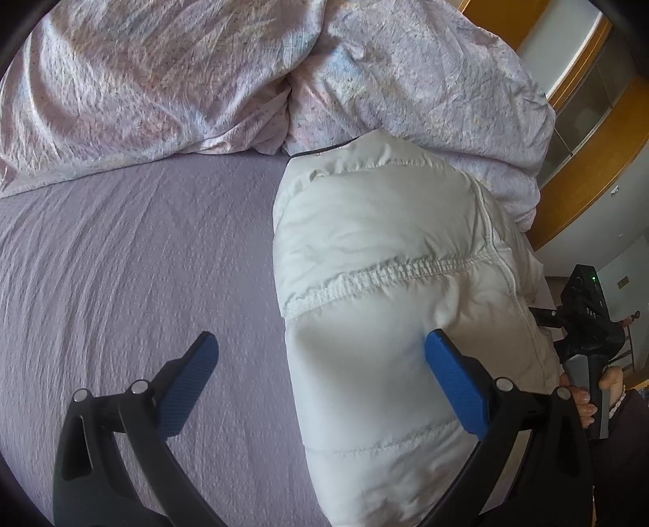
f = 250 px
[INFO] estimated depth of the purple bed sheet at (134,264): 0.175 m
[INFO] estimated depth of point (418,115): 0.268 m
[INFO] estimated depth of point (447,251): 0.135 m
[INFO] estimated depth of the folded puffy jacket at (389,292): 0.126 m
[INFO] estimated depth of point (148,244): 0.188 m
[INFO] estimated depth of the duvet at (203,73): 0.185 m
